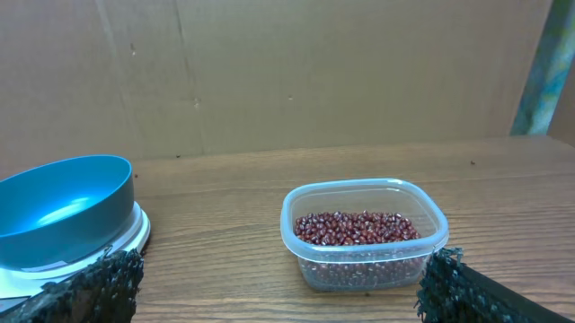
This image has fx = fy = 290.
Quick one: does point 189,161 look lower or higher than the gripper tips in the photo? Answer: Higher.
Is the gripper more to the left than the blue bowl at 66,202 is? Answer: No.
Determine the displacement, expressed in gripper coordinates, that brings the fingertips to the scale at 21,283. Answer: 28.0 cm to the left, 17.5 cm down, 15.1 cm forward.
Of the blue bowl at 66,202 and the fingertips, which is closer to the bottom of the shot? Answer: The fingertips.
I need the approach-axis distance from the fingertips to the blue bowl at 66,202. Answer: 26.0 cm.
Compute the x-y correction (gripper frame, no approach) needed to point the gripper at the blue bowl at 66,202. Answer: 29.9 cm to the left, 14.5 cm down.
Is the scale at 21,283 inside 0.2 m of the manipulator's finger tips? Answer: No.
